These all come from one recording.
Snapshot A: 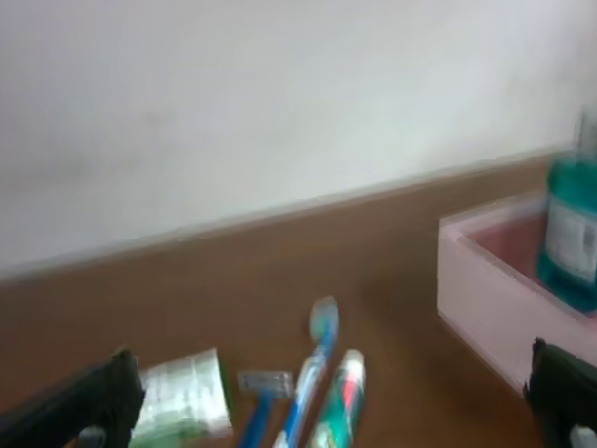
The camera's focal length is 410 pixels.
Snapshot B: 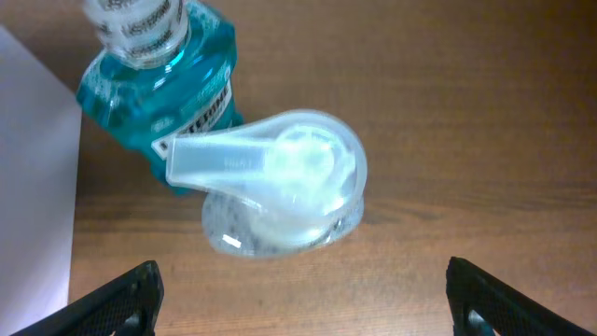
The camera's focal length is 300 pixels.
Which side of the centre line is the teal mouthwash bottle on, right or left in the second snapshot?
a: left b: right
a
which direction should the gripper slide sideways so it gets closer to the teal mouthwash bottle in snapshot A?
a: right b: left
a
